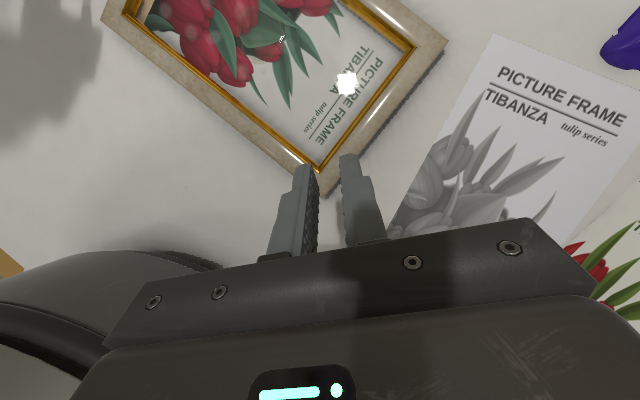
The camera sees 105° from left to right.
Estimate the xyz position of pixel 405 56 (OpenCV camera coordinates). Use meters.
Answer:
(0.086, -0.144, 0.247)

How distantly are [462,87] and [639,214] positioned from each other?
0.730 ft

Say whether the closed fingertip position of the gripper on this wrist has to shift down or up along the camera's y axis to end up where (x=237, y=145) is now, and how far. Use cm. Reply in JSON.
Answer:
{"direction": "up", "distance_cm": 5.2}

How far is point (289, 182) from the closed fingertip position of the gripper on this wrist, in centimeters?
16.3

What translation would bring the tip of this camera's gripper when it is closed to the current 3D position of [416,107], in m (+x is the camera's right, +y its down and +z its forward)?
(0.100, -0.085, 0.117)

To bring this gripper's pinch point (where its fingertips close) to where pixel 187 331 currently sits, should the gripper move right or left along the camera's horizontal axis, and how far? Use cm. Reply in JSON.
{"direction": "left", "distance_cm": 3.7}

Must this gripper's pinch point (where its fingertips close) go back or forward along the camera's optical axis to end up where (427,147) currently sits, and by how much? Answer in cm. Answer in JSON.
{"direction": "forward", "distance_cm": 12.3}

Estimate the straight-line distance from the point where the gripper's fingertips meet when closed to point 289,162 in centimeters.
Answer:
14.2

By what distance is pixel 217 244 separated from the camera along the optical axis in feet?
1.121

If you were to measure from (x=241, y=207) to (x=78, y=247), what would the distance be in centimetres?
28.6

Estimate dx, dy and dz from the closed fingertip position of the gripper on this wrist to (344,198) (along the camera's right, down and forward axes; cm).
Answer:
(0.5, 1.6, -4.3)

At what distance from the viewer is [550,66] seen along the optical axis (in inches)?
9.55

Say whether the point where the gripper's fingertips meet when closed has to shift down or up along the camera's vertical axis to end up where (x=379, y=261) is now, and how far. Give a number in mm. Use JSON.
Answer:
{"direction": "down", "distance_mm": 32}

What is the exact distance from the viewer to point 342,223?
0.307 m

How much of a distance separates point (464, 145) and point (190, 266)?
0.348 m

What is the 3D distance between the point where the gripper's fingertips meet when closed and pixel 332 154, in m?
0.129

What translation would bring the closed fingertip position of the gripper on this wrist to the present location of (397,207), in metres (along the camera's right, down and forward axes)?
(0.087, 0.025, 0.140)

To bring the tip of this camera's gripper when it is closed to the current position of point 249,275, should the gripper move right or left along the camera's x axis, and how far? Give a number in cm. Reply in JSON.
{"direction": "left", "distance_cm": 2.5}

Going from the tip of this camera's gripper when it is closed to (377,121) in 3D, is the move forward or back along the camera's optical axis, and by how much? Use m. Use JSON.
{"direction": "forward", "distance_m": 0.109}

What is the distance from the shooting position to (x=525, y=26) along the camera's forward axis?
0.788 feet
